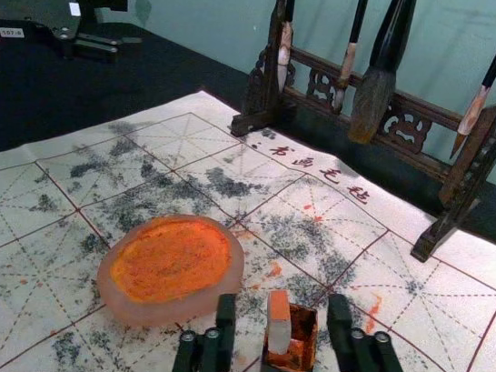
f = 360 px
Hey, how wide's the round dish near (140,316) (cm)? About 10.3 cm.
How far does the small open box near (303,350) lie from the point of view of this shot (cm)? About 20.9 cm.
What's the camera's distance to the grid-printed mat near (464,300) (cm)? About 27.0 cm.
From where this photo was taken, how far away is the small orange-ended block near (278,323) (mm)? About 147 mm.
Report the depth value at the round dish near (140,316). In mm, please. About 231 mm.
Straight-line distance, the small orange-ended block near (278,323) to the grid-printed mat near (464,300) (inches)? About 7.6 in.
